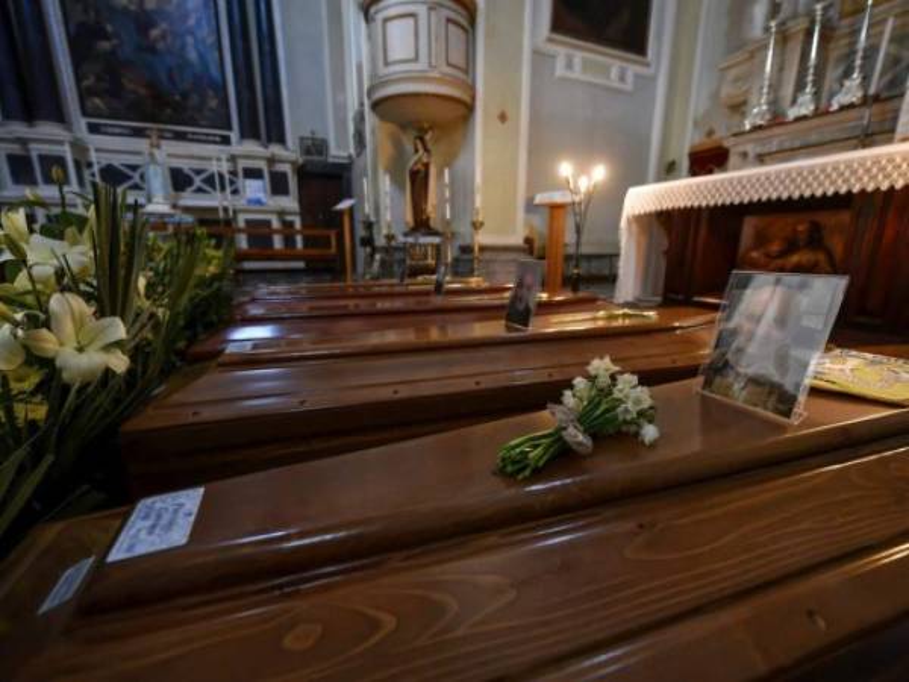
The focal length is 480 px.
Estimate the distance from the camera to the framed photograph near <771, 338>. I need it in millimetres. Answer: 827
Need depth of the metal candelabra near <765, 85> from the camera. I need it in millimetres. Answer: 2942
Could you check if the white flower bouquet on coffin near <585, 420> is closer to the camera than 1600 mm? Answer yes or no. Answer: Yes
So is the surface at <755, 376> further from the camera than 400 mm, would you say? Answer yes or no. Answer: Yes
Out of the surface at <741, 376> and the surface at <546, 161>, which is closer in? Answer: surface at <741, 376>
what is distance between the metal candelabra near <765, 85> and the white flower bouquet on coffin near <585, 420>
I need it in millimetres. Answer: 3229
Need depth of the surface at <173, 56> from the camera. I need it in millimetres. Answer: 4203
